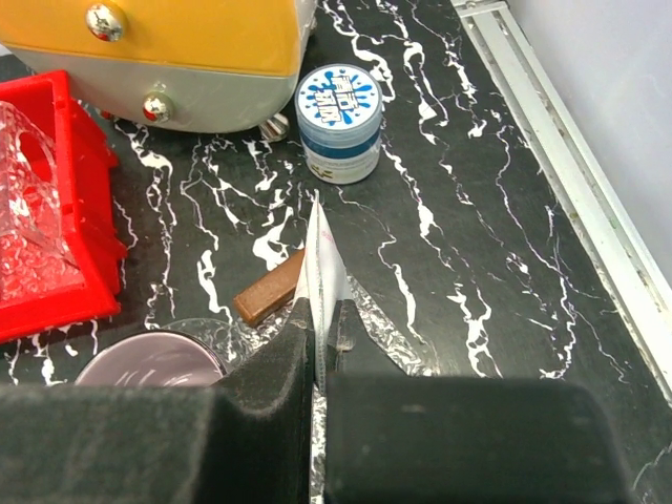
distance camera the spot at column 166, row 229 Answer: 375 millimeters.
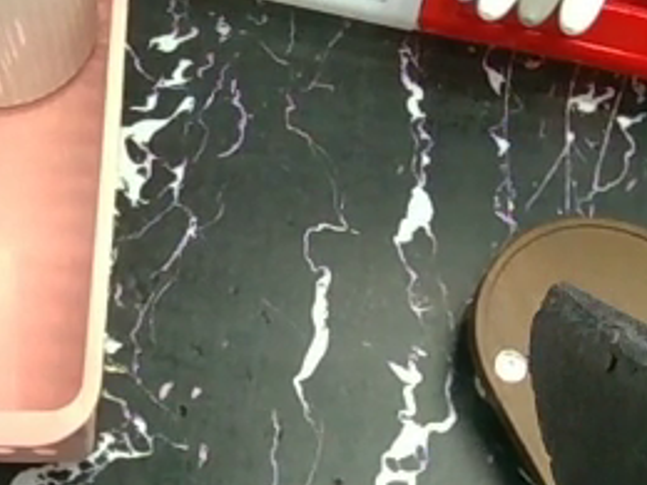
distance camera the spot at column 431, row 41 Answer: 496 millimeters.
